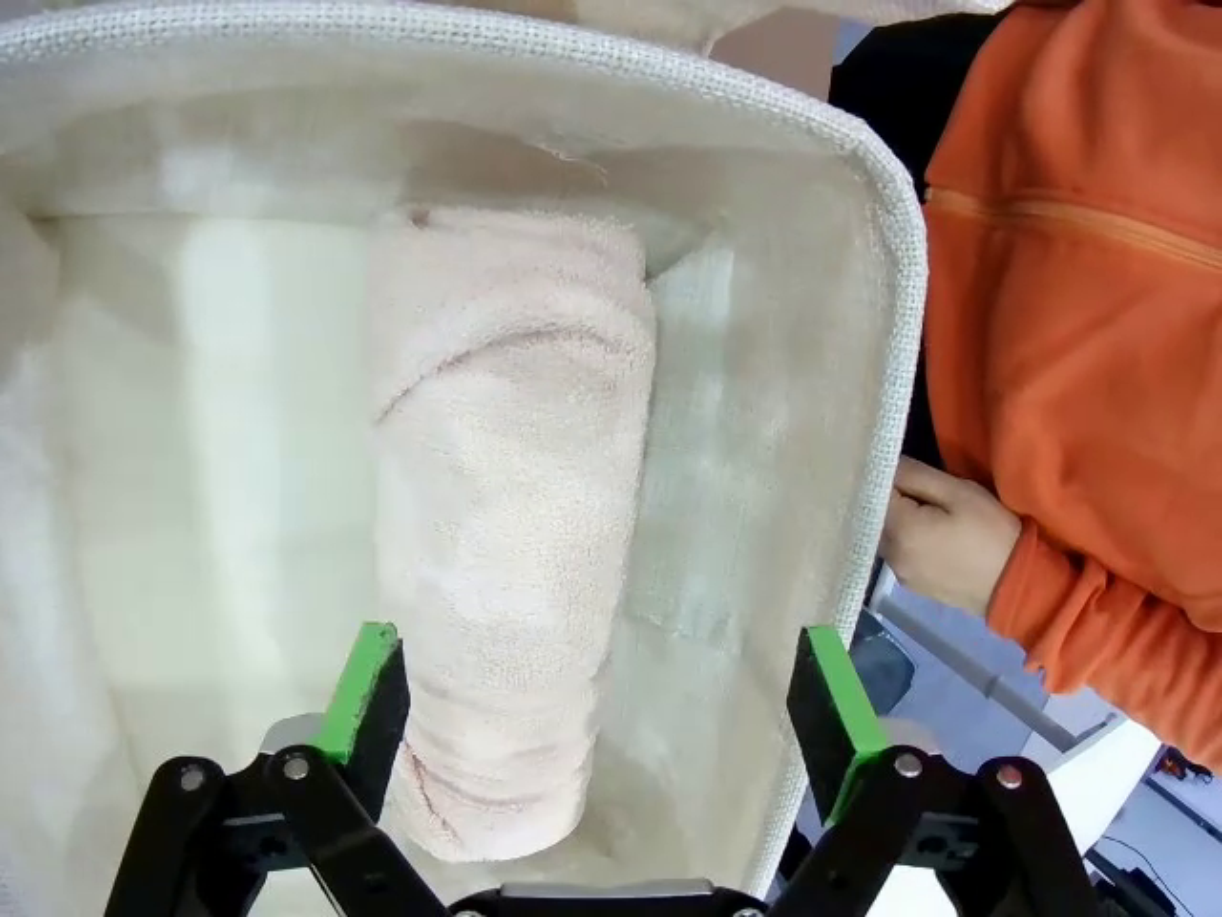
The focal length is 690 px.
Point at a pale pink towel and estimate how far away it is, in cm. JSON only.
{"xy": [508, 518], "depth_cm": 15.9}
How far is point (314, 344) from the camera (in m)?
0.193
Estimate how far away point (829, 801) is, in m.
0.106
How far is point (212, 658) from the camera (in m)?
0.209
